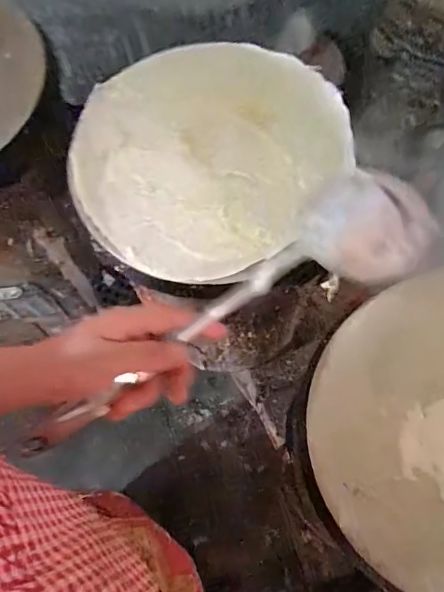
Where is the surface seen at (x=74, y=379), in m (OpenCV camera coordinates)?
(-0.105, 0.066, 0.330)

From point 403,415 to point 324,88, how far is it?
45.8 centimetres

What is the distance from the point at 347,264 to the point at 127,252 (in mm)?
319

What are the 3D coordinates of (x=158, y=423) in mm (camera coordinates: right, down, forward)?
(-180, 394, 1298)

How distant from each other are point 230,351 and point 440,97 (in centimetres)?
91.9

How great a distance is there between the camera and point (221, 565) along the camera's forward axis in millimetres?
1130

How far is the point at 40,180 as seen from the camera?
75.1 centimetres

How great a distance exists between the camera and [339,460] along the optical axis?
1.543 feet

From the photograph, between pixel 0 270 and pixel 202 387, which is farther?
pixel 202 387

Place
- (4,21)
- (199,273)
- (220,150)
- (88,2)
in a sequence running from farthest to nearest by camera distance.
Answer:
(88,2) > (4,21) > (220,150) > (199,273)

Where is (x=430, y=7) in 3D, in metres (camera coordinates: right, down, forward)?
(0.485, -0.632, 1.149)

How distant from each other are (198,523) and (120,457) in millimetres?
292

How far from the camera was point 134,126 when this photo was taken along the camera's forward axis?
649mm

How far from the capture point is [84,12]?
127.7 cm

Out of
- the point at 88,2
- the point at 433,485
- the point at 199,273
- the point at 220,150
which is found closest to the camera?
the point at 433,485

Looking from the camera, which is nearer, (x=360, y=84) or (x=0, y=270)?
(x=0, y=270)

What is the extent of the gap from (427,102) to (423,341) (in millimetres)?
988

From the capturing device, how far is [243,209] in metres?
0.60

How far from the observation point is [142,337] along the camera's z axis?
34.8 centimetres

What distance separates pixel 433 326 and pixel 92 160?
18.86 inches

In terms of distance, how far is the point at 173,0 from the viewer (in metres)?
1.52

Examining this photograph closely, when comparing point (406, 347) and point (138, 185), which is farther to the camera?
point (138, 185)

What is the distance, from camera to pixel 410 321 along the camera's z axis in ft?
1.72
